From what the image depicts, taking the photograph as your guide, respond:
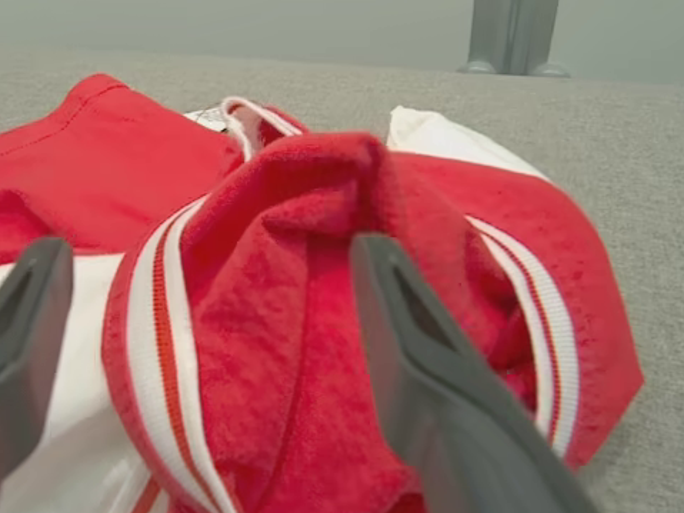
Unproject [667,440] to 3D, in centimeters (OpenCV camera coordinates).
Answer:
(8.3, 4.7, 20.9)

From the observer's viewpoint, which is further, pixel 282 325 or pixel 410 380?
pixel 282 325

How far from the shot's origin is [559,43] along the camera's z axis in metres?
0.67

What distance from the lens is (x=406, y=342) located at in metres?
0.09

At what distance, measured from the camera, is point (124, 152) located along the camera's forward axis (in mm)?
285

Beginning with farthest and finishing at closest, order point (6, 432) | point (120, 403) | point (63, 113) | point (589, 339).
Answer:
point (63, 113), point (589, 339), point (120, 403), point (6, 432)

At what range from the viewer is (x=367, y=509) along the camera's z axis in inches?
5.64

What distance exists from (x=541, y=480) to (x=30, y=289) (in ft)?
0.21

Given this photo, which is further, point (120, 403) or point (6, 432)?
point (120, 403)

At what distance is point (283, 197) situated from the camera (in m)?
0.15

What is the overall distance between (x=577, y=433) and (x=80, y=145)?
0.22 meters

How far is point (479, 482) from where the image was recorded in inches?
2.91

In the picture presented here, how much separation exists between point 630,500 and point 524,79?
0.27 metres

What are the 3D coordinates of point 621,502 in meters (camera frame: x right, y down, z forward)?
(0.067, 0.060, 0.194)

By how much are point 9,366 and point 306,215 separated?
0.268 feet

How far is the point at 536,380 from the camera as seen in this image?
170 millimetres

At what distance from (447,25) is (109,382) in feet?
1.98

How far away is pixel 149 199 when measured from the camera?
251 millimetres

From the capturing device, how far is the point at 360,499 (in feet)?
0.47

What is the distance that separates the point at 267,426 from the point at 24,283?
0.06 meters

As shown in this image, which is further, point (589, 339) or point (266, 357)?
point (589, 339)

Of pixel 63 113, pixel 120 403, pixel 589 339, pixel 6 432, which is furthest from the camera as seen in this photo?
pixel 63 113

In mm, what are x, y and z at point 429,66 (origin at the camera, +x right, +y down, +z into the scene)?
(83, -185, 700)
